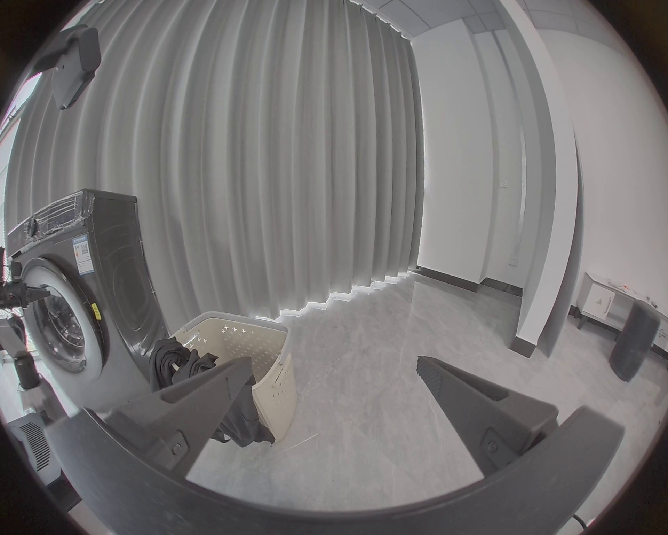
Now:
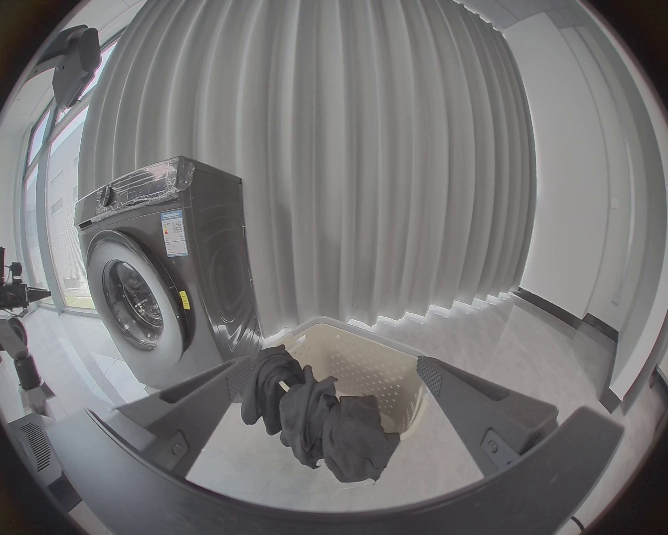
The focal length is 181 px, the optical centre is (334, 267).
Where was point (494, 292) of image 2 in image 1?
[392, 273]
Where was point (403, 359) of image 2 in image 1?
[275, 336]
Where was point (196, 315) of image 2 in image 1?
[107, 323]
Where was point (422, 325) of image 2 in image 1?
[324, 311]
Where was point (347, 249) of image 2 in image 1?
[236, 251]
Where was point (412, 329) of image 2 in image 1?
[313, 315]
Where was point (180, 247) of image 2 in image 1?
[88, 265]
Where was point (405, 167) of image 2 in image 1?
[285, 173]
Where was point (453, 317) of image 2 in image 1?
[353, 300]
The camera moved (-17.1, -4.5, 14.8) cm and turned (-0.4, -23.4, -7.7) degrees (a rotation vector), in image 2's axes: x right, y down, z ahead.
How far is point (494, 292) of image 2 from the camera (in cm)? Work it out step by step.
In image 1: (392, 273)
Lens distortion: too large to triangulate
Depth ≈ 123.2 cm
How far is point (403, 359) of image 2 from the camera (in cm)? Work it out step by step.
In image 1: (275, 336)
Lens distortion: too large to triangulate
Depth ≈ 44.3 cm
